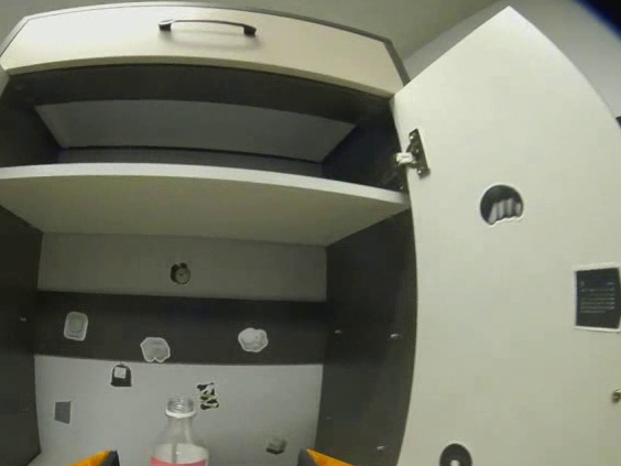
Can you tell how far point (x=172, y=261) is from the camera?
About 514 millimetres from the camera.

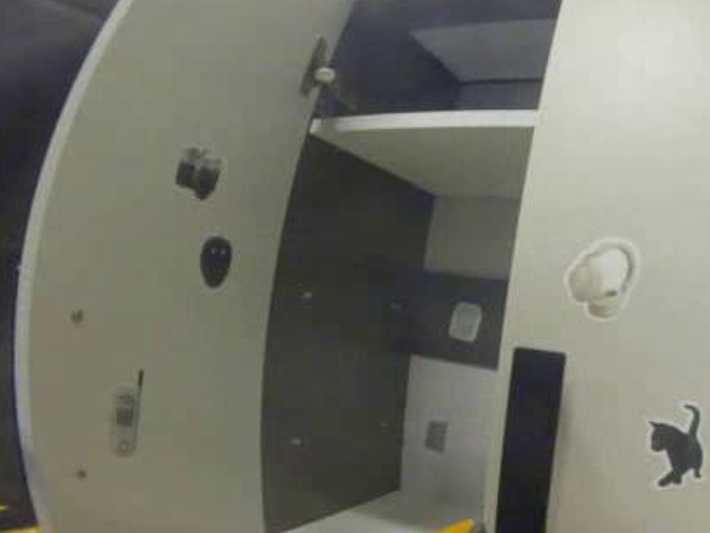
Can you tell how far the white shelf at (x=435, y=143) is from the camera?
About 470 millimetres from the camera.

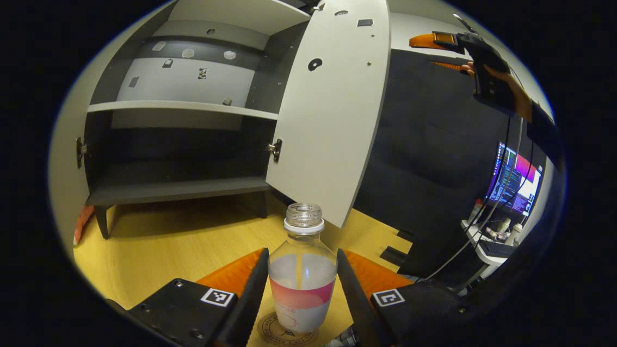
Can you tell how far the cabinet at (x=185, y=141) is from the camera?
About 472 millimetres from the camera.

